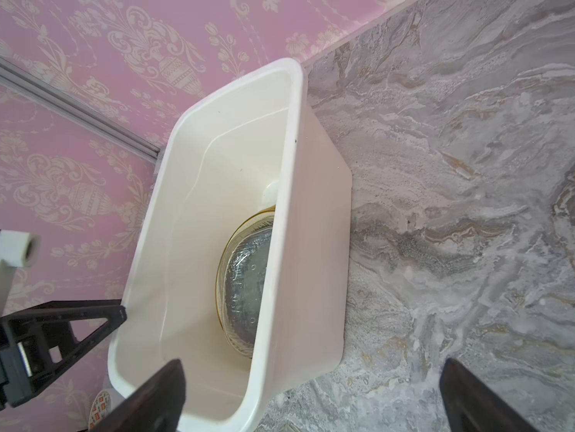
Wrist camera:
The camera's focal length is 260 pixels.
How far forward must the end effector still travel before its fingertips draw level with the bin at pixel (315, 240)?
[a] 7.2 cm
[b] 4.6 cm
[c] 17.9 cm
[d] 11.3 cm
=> c
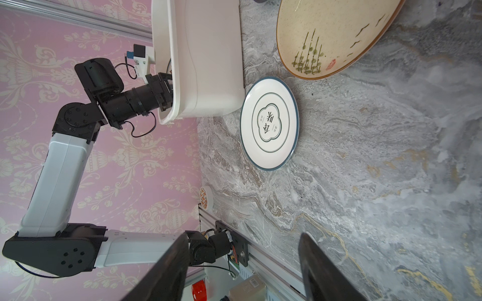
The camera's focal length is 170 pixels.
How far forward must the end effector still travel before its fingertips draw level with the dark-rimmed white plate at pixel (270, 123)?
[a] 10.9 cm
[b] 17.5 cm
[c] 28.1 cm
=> c
